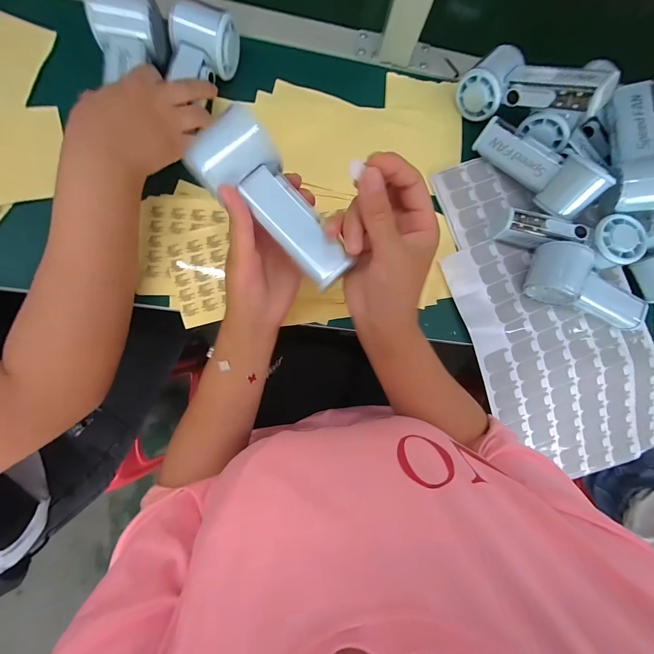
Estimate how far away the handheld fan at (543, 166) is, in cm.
35.9
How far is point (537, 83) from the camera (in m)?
0.322
